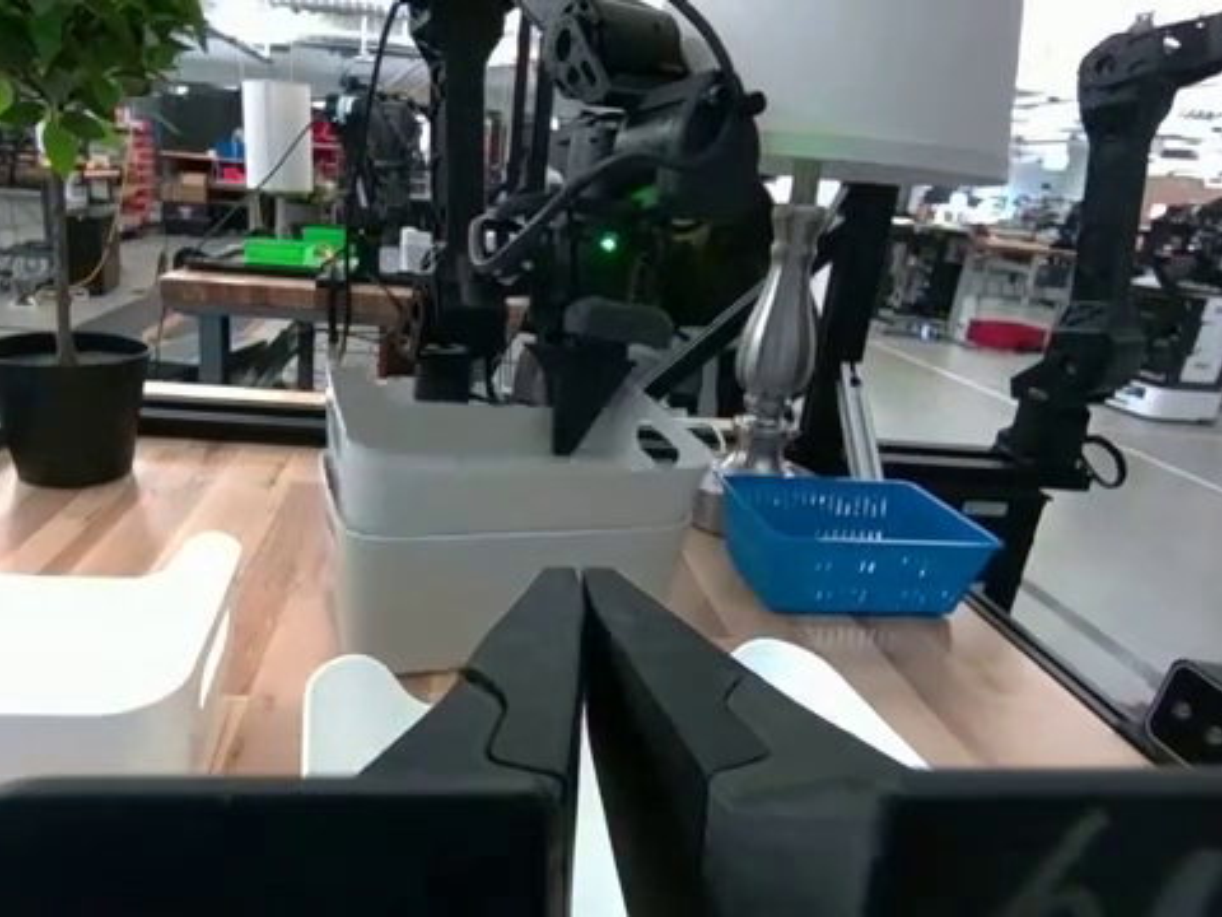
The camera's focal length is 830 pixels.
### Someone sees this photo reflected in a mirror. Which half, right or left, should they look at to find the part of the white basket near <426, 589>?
Right.

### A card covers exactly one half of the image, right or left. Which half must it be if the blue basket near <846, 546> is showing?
Left.

